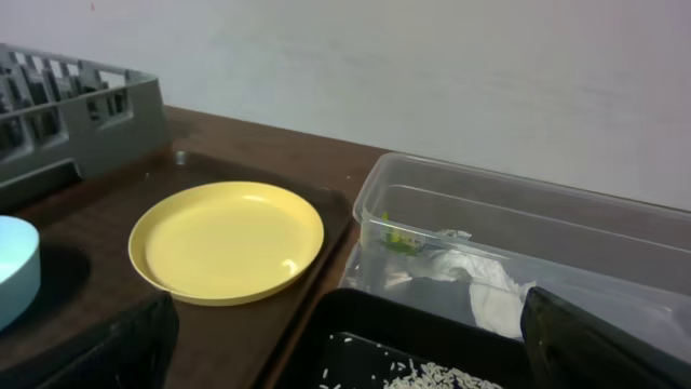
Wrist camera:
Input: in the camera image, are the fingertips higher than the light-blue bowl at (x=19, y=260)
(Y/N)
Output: N.
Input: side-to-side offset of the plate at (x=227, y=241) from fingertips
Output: About 0.121 metres left.
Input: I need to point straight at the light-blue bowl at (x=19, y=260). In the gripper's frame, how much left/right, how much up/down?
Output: In the gripper frame, pointing the fingers straight at the light-blue bowl at (x=19, y=260) calls for a shift of 0.248 metres left and 0.086 metres down.
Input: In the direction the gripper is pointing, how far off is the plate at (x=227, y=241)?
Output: I'd say 0.237 metres.
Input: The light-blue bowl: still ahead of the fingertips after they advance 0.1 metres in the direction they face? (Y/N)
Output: Y
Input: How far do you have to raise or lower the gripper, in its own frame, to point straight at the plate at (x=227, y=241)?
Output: In the gripper frame, the vertical correction needed to align with the plate at (x=227, y=241) is 0.125 metres down.
